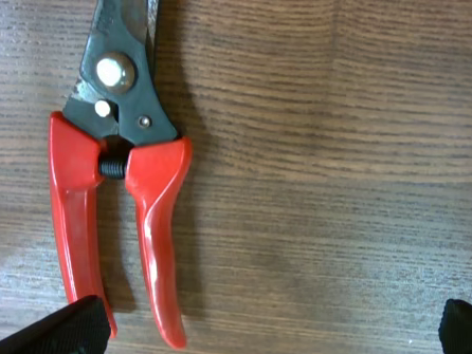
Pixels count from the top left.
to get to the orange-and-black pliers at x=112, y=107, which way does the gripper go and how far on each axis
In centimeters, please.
left by 5.7 cm; up by 4.8 cm; forward by 4.8 cm

